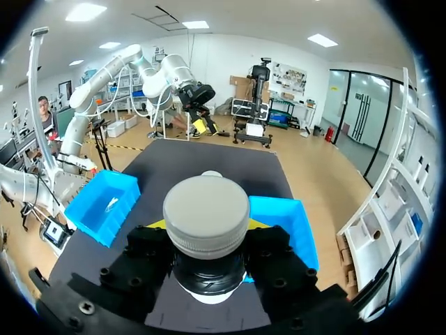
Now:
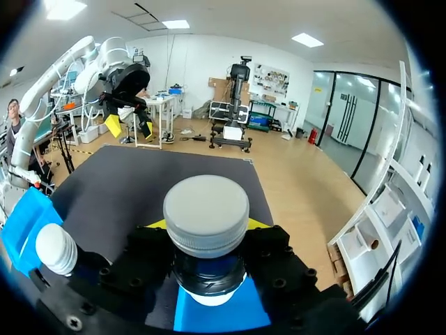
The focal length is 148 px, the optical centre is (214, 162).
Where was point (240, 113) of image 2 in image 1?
[261, 111]
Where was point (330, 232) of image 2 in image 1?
[339, 223]
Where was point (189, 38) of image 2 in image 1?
[209, 37]
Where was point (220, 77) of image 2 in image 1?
[241, 75]
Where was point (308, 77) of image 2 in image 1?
[324, 75]
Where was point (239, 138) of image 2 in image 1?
[260, 135]
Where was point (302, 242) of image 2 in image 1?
[314, 230]
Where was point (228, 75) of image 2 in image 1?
[249, 75]
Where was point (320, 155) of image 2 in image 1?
[335, 153]
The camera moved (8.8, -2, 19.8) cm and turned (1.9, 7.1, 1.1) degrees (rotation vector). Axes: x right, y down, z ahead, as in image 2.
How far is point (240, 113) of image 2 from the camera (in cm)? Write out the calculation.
Match in image 1: (261, 111)
Lens distortion: too large to triangulate
Depth by eye ≈ 325.5 cm
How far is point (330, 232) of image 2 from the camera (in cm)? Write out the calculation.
Match in image 1: (339, 223)
Lens distortion: too large to triangulate
Depth by eye ≈ 107.6 cm
